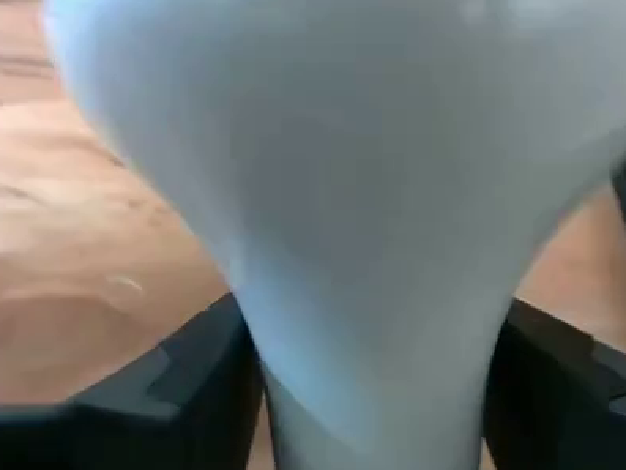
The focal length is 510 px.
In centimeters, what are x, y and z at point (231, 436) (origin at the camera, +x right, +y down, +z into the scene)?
(-1.2, 2.9, 7.6)

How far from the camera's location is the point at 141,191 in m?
0.144

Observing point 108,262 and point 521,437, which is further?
point 108,262

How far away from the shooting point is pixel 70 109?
0.151 metres

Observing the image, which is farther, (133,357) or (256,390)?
(133,357)

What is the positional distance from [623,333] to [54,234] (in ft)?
0.506

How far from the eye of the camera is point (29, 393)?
0.417ft

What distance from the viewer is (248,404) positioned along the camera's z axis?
3.37 inches

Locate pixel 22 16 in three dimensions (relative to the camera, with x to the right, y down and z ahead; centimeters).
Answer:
(-9.2, -6.9, 16.2)

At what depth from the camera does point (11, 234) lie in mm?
139

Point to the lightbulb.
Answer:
[377, 153]

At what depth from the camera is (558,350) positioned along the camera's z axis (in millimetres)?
71

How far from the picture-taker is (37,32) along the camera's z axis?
0.523 ft

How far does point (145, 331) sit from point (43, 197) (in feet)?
0.160

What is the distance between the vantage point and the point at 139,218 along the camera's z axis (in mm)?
141

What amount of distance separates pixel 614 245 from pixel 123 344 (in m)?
0.135
